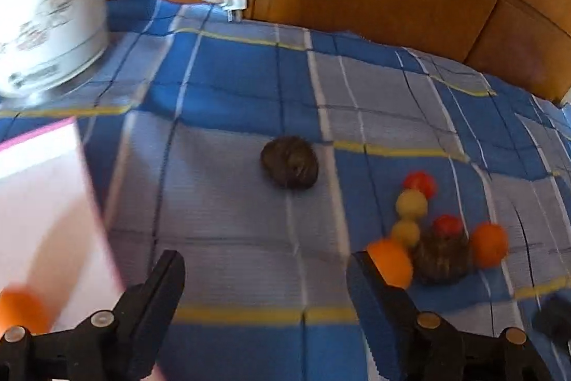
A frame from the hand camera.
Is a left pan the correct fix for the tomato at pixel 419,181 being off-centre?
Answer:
no
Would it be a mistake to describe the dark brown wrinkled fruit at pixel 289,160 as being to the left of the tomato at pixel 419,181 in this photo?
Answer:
no
